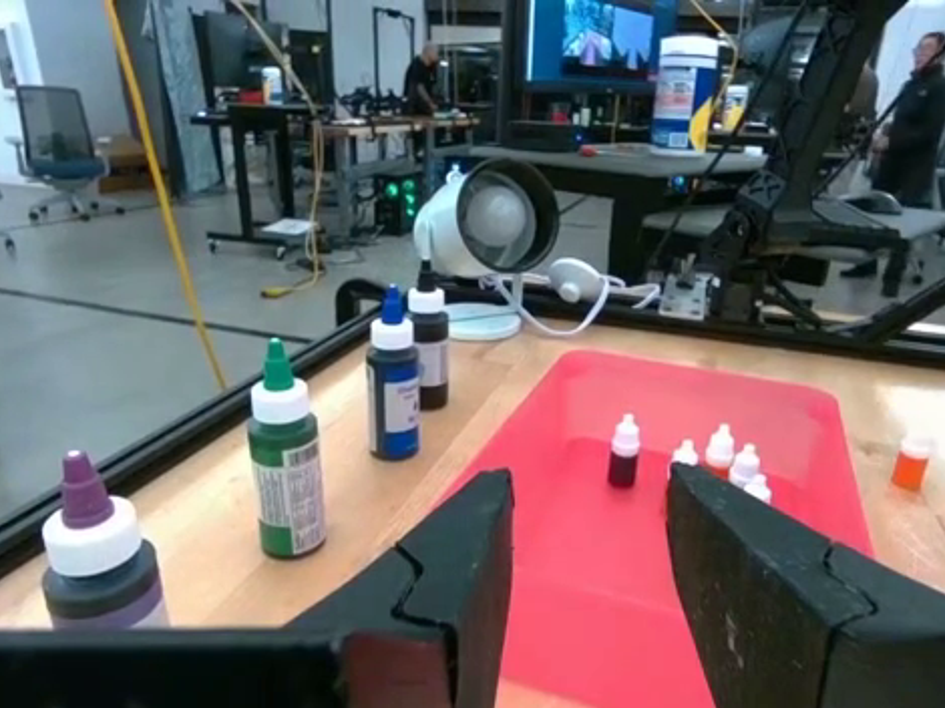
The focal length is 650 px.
Up/down to aim the fingers at the red tray at x=602, y=650 (camera frame): down
the green-capped bottle at x=284, y=423 offset from gripper (L/R): left: 12.9 cm
the small food coloring bottle at x=624, y=459 distance from fingertips: 31.9 cm
the red tray at x=602, y=650 left or right of hand: right
